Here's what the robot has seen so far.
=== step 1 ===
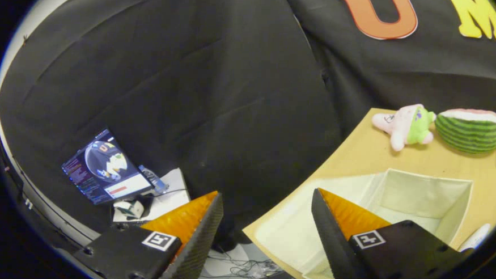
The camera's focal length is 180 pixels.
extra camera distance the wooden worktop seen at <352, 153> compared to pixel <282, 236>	5.7 in.
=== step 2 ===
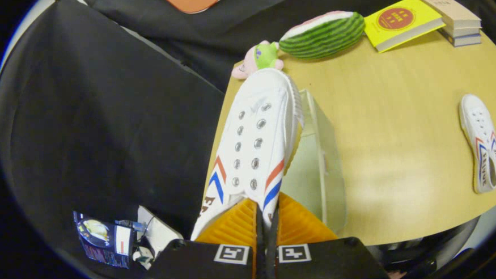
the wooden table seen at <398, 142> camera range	11.4 in.
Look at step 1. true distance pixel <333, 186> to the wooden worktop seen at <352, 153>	6.6 in.
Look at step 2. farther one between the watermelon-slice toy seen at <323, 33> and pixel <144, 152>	Pixel <144, 152>.
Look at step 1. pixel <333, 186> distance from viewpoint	19.1 in.
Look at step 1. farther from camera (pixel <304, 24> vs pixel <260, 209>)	Pixel <260, 209>.
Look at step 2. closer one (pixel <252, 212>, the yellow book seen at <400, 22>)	Pixel <252, 212>.
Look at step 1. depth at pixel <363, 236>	2.6 in.
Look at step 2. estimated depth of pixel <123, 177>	29.5 in.
